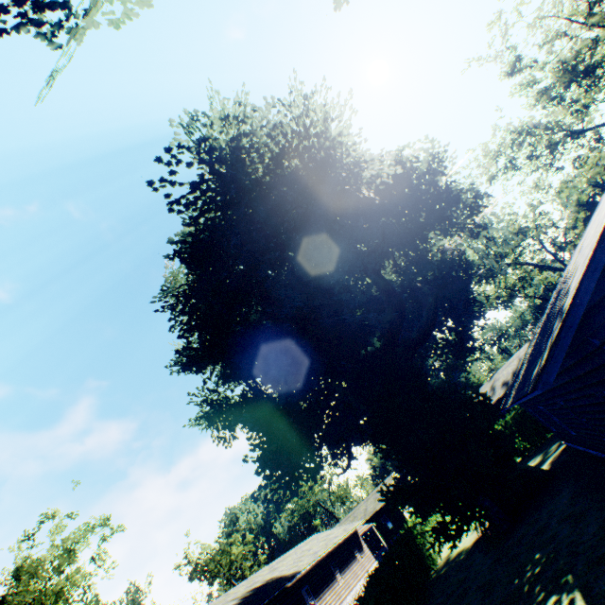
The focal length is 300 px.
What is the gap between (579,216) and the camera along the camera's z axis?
3519cm

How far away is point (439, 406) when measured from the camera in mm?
15625

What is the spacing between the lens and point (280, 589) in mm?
20375

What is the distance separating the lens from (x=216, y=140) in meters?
12.5

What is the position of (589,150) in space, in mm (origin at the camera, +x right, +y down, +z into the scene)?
(24482, -12947, 25812)

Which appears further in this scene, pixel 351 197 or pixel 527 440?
pixel 527 440

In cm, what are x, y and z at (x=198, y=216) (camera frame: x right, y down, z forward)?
(-433, -361, 1264)

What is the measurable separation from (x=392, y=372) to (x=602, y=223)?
13333 mm

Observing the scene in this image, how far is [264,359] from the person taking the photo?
2250cm

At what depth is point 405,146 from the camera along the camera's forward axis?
19.5 m

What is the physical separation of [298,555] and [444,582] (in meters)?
18.1

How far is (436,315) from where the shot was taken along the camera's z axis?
2086cm

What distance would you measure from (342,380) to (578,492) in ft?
40.4

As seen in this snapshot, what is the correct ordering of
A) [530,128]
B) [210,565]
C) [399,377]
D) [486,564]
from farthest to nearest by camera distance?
[210,565] → [530,128] → [399,377] → [486,564]

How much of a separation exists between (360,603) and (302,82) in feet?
70.3

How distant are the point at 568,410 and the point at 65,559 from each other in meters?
33.1

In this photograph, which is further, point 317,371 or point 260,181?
point 317,371

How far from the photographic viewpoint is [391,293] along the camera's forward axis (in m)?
18.4

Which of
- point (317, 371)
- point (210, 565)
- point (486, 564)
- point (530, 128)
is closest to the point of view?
point (486, 564)

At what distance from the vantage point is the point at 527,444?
2542cm

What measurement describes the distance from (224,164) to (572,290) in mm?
13268

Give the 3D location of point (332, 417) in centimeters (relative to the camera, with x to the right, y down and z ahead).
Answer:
(195, 753, 1984)

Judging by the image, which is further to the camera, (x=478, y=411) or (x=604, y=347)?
(x=478, y=411)
